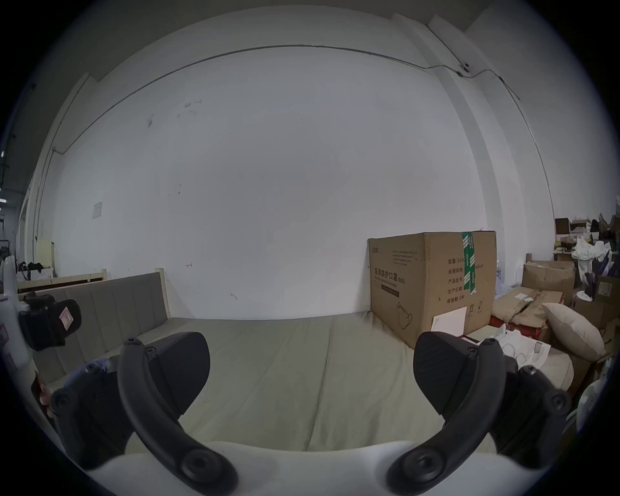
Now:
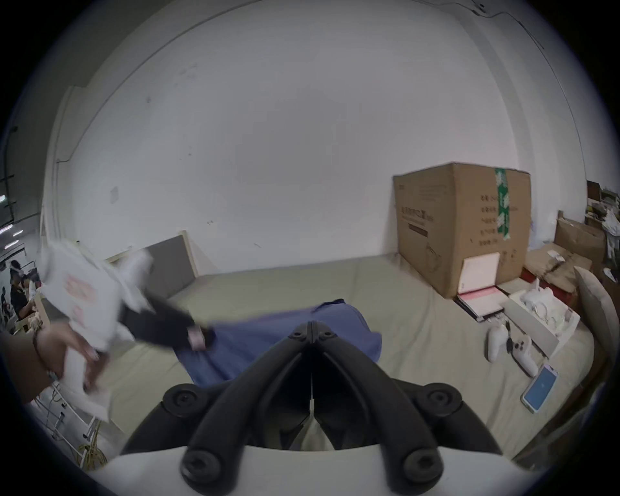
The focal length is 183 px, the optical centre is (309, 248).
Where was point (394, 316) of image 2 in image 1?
[369, 371]
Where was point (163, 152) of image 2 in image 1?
[154, 183]
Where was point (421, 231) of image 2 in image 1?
[393, 292]
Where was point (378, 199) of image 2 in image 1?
[353, 261]
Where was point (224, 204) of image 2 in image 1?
[206, 250]
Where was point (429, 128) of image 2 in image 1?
[404, 193]
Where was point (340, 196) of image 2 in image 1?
[318, 257]
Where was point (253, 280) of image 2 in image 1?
[227, 331]
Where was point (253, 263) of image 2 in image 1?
[227, 312]
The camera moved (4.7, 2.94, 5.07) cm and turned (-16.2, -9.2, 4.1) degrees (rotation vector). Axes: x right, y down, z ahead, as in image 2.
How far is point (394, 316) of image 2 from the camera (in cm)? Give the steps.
In image 1: (369, 371)
Lens distortion: too large to triangulate
Depth ≈ 53.9 cm
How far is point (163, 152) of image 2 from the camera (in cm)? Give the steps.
In image 1: (154, 183)
Lens distortion: too large to triangulate
Depth ≈ 105.5 cm
